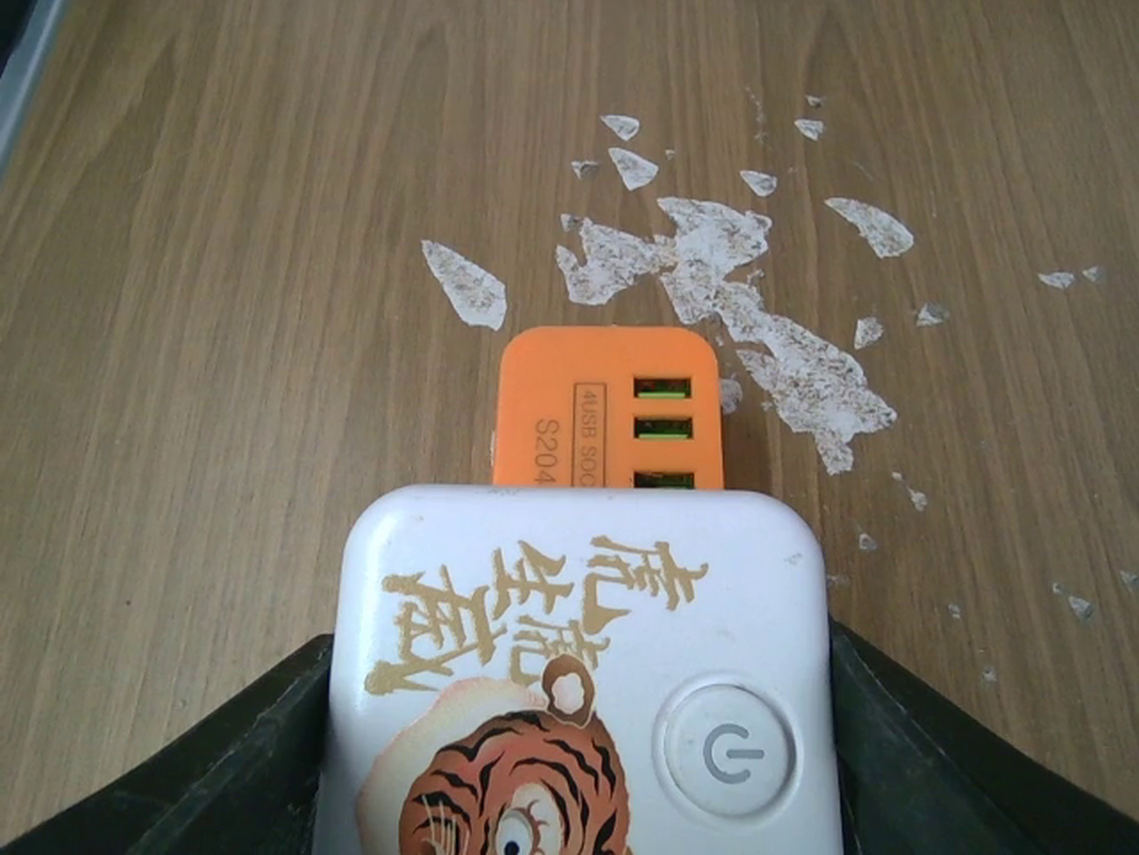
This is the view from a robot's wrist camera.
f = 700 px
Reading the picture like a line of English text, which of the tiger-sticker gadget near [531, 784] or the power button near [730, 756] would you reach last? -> the power button
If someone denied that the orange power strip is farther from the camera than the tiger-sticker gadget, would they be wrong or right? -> wrong
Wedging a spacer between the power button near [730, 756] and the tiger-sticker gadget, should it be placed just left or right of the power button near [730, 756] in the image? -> left
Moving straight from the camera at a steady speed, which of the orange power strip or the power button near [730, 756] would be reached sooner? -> the power button
